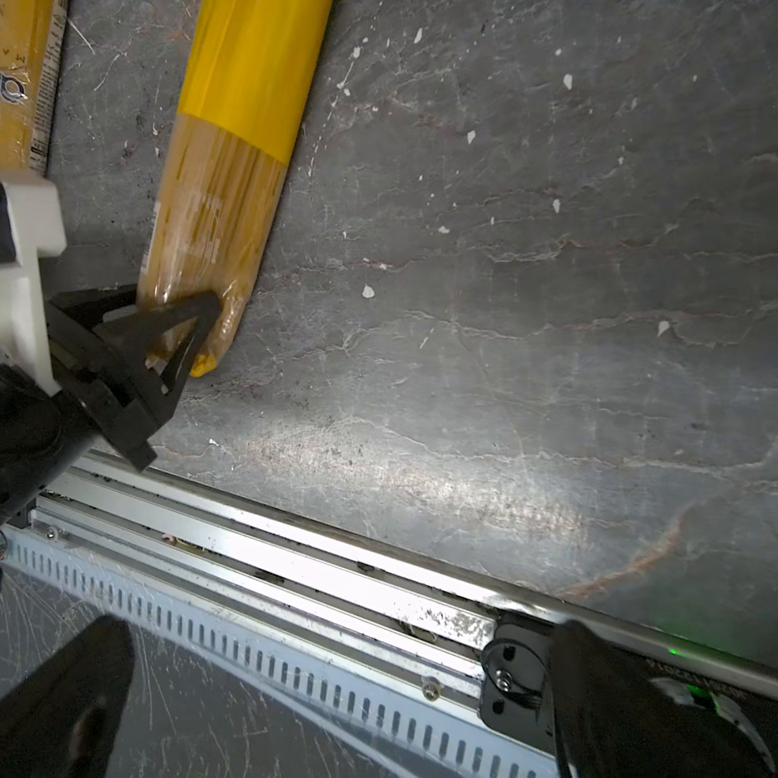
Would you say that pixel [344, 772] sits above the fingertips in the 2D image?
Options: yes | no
no
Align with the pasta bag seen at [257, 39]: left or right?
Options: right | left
left
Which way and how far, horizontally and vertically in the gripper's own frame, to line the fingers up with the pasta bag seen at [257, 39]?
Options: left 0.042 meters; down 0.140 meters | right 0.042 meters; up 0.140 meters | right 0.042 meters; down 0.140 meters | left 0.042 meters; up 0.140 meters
left 0.042 meters; up 0.140 meters
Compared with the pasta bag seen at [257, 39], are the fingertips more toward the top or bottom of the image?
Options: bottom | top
bottom
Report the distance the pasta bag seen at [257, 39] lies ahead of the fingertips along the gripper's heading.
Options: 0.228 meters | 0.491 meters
0.228 meters
